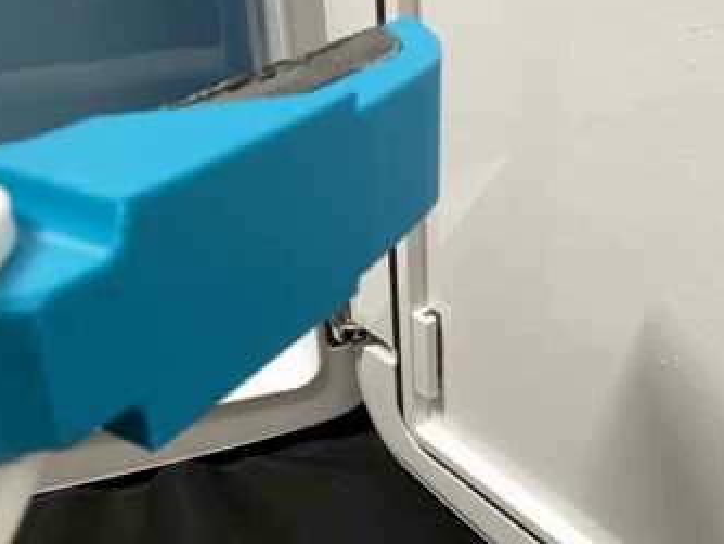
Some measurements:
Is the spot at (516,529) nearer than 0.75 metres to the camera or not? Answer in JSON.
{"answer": true}

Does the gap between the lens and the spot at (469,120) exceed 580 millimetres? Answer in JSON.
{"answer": false}

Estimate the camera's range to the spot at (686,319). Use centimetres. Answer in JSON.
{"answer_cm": 22.8}

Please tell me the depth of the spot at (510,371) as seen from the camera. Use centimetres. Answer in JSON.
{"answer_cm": 29.5}

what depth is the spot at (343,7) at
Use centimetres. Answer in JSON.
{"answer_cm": 28.7}

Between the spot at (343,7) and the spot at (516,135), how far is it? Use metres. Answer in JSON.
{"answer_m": 0.074}

